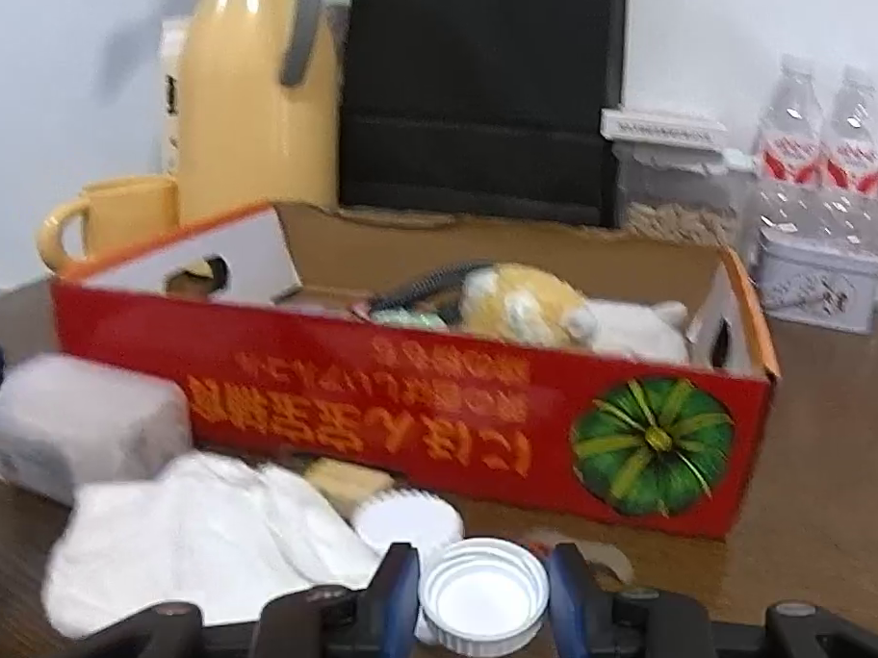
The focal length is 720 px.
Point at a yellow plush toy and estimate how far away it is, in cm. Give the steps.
Pixel: (517, 303)
Endpoints: (462, 293), (594, 318)
Span in the image = √((594 − 462)² + (318 − 293)²) = 134 px
Physical span ≈ 6.1 cm
Distance from the camera = focal length × physical span / span in the image = 720 × 6.1 / 134 = 32.8 cm
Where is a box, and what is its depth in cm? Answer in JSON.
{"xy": [271, 360], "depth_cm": 28.3}
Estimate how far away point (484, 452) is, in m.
0.276
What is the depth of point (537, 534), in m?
0.261
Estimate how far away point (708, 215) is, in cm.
55.7
